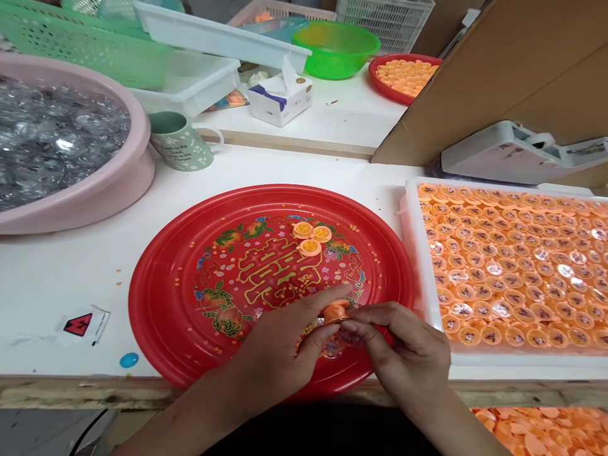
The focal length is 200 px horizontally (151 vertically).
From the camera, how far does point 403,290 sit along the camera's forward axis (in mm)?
307

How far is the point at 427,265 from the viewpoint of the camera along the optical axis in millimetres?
294

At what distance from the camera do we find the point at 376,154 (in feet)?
1.443

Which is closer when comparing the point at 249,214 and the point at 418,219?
the point at 418,219

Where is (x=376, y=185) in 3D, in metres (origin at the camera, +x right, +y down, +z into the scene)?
(0.167, -0.131, 0.453)

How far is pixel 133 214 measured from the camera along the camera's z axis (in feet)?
1.262

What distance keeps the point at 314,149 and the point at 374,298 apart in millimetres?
431

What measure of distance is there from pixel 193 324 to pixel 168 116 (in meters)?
0.452

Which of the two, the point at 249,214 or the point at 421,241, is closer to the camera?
the point at 421,241

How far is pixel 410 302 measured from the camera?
295mm

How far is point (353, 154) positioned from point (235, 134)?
278 millimetres

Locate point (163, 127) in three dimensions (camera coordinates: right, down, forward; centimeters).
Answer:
(-25.0, -23.8, 36.2)

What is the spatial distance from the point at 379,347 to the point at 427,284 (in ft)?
0.496

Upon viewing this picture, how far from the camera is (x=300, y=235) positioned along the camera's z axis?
1.181ft

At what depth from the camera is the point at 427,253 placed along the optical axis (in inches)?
11.84

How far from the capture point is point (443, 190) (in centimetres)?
35.0

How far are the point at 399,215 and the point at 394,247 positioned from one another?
4.59 inches

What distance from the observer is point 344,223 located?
1.271ft

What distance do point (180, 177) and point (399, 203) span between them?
1.543ft

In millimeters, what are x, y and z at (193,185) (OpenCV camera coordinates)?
(-232, -119, 427)
